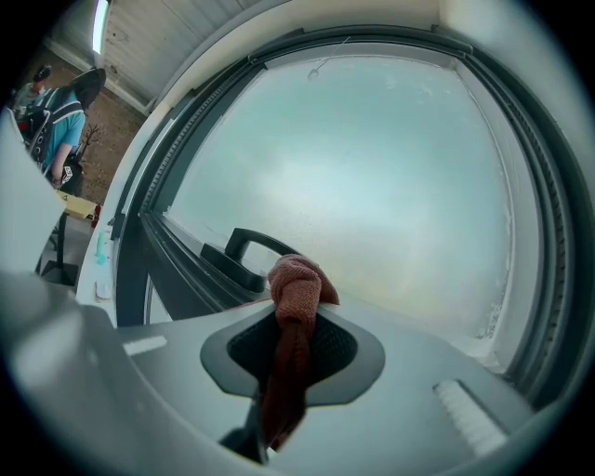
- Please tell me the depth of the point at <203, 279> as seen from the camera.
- 0.142 m
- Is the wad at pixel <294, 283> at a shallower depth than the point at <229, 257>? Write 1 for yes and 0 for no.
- 1
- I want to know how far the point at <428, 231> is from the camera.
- 0.129 m
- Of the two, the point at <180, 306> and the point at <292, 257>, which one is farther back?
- the point at <180, 306>
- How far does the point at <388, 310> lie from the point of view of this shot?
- 0.126 m
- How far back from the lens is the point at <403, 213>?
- 0.143 m
